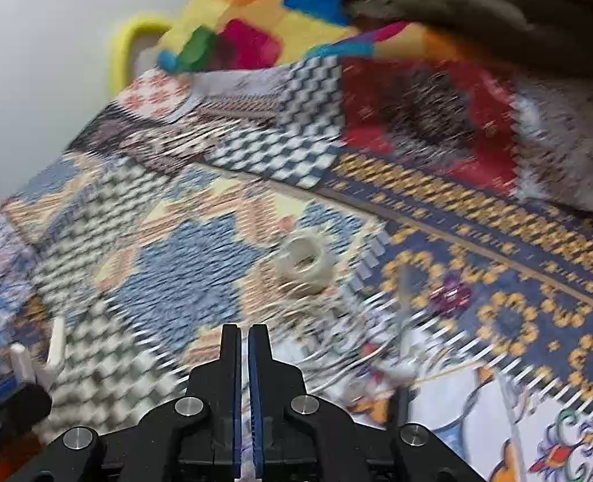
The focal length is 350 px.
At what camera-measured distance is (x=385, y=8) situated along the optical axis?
1.127 ft

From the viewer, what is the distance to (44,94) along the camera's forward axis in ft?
2.94

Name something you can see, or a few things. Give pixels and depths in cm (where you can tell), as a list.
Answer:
- capped tube (20, 363): 10.5 cm
- tape roll (302, 263): 25.7 cm
- cord (333, 329)

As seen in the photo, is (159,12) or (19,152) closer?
(19,152)

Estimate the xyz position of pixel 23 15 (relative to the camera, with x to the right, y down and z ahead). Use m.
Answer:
(-0.854, -0.773, 0.710)

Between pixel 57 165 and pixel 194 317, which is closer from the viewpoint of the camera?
pixel 194 317

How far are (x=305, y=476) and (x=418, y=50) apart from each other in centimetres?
36.7

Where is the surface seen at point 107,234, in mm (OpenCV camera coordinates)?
(-214, -8, 359)

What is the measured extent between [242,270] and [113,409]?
0.500ft

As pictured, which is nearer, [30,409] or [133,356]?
[30,409]

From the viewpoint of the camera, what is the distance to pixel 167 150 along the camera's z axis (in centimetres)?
42.9

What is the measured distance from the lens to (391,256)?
0.24m

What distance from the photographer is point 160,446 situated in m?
0.06

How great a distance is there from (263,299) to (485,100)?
275 mm

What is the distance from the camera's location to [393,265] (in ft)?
0.77

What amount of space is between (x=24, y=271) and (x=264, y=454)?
0.44m

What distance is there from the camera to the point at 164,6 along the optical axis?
1125 millimetres

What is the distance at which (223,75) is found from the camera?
0.55m
